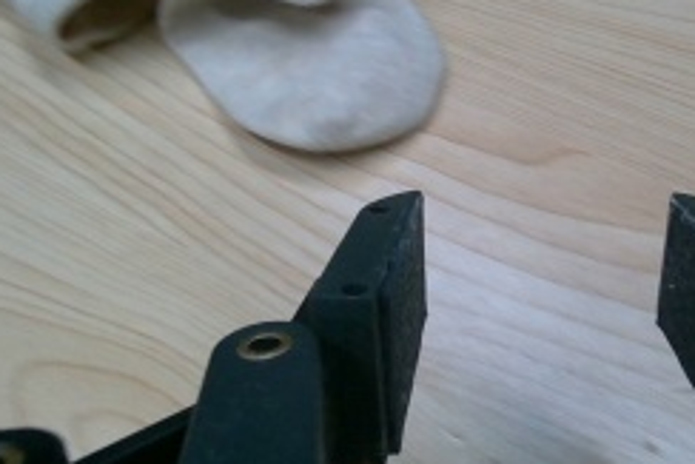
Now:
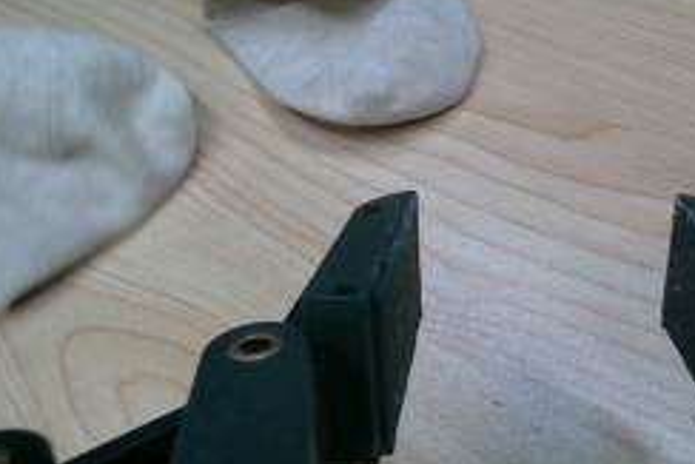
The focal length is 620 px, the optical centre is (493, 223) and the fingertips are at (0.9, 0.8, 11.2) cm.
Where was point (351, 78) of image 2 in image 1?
[313, 103]
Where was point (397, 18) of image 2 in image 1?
[359, 41]
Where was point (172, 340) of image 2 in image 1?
[132, 374]
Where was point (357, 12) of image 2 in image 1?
[319, 31]
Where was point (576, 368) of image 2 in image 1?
[535, 399]
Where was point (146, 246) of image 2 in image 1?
[102, 274]
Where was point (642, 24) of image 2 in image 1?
[602, 45]
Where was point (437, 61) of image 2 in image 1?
[399, 85]
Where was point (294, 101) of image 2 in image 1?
[256, 124]
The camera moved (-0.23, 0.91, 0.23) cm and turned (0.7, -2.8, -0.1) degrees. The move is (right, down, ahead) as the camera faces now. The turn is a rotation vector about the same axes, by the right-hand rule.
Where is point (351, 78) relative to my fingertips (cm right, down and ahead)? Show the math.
In image 1: (313, 103)
Lens distortion: small
With the camera's turn undone = (313, 103) rotated by (-0.7, 2.8, 0.1) degrees = (346, 112)
Shift in y = 112 - 78 = 34 px
Pixels from centre = 112 - 223 = -111 px
Depth = (focal length · move down - pixels from centre · move ahead) / shift = (620 · 0.91 - (-111) · 0.23) / 34 = (564.2 - (-25.53)) / 34 = 589.73 / 34 = 17.3 cm
Right of the camera = (x - centre x) · depth / focal length = (351 - 493) · 17.3 / 620 = -4.0 cm
Down from the camera = (y - centre y) · depth / focal length = (78 - 223) · 17.3 / 620 = -4.0 cm
Offset = (right, down, depth) - fingertips = (-4.0, -4.0, 17.3) - (0.9, 0.8, 11.2) = (-4.9, -4.8, 6.1) cm
Is that point where the fingertips would close? no
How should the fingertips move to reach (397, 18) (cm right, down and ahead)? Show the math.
In image 1: (359, 41)
Lens distortion: small
With the camera's turn undone = (359, 41) rotated by (-0.7, 2.8, 0.1) degrees = (391, 51)
Shift in y = 51 - 18 = 33 px
Pixels from centre = 51 - 223 = -172 px
Depth = (focal length · move down - pixels from centre · move ahead) / shift = (620 · 0.91 - (-172) · 0.23) / 33 = (564.2 - (-39.56)) / 33 = 603.76 / 33 = 18.3 cm
Right of the camera = (x - centre x) · depth / focal length = (397 - 493) · 18.3 / 620 = -2.8 cm
Down from the camera = (y - centre y) · depth / focal length = (18 - 223) · 18.3 / 620 = -6.1 cm
Offset = (right, down, depth) - fingertips = (-2.8, -6.1, 18.3) - (0.9, 0.8, 11.2) = (-3.7, -6.9, 7.1) cm
Is that point where the fingertips would close? no
